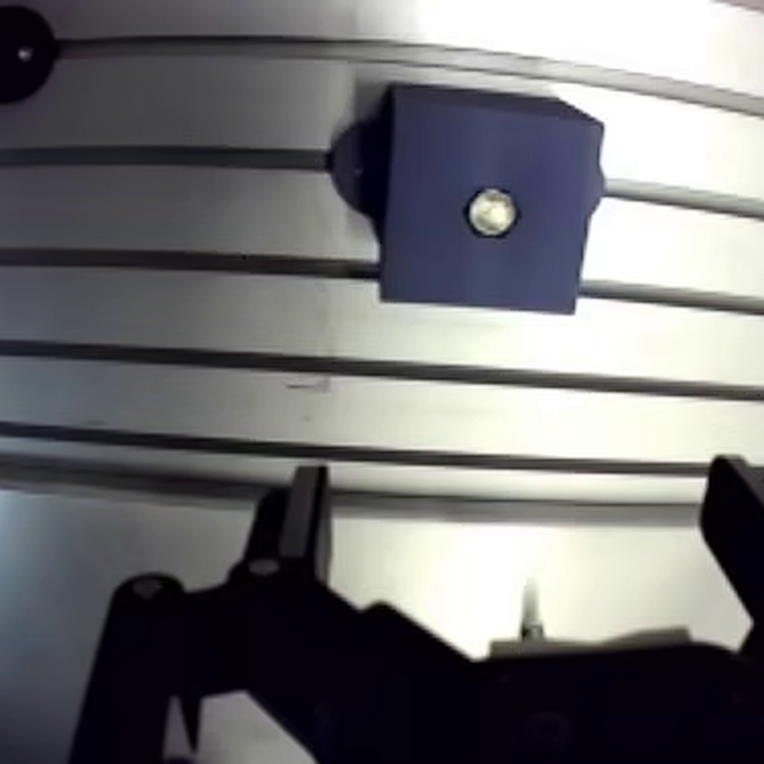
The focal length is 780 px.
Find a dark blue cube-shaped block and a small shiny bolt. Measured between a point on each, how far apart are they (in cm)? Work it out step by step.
Dark blue cube-shaped block: pixel (500, 145), depth: about 25.9 cm
Small shiny bolt: pixel (490, 214), depth: about 27.0 cm
Difference across the image: about 2.3 cm
Depth difference = 27.0 - 25.9 = 1.1 cm
Distance = sqrt(difference across the image^2 + depth difference^2) = sqrt(2.3^2 + 1.1^2) = 2.5 cm
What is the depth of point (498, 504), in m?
0.42
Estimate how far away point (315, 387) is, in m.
0.38
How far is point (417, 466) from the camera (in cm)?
40.8
